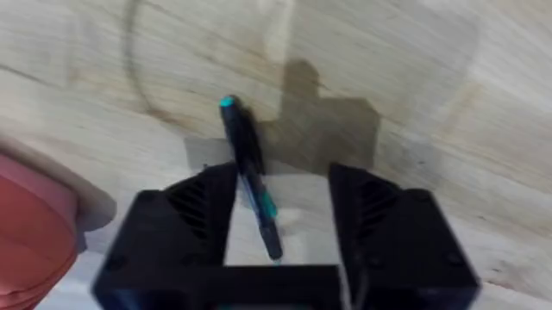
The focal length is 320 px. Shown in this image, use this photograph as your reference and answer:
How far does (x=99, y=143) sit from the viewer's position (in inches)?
7.83

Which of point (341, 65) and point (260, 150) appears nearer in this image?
point (341, 65)

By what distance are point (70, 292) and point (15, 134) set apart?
16.1cm

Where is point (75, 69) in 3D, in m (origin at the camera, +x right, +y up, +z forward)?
(-0.113, 0.045, 0.175)

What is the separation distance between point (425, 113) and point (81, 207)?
24.1 centimetres

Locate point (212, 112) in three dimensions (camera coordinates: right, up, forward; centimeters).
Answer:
(-4.0, 2.3, 18.6)

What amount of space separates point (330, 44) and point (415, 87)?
5.4 cm

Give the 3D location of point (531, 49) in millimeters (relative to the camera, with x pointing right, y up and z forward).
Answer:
(131, 53, 164)

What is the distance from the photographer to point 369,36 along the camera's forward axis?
0.533 ft

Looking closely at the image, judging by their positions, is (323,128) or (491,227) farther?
(491,227)

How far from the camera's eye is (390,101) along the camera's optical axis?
18.1 centimetres

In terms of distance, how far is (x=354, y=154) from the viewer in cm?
19.9

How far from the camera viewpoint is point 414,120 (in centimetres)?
18.6

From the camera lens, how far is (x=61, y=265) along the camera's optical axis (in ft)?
0.604

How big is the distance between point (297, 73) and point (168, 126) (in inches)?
3.30

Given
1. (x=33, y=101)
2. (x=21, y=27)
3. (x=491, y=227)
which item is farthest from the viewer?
(x=491, y=227)

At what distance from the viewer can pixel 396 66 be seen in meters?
0.170

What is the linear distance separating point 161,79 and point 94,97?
43mm

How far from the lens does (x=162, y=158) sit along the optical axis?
0.204m

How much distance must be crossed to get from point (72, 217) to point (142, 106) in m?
0.090

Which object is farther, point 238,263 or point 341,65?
point 238,263

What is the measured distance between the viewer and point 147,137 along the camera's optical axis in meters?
0.196

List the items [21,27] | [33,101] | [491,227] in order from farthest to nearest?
[491,227] > [33,101] > [21,27]
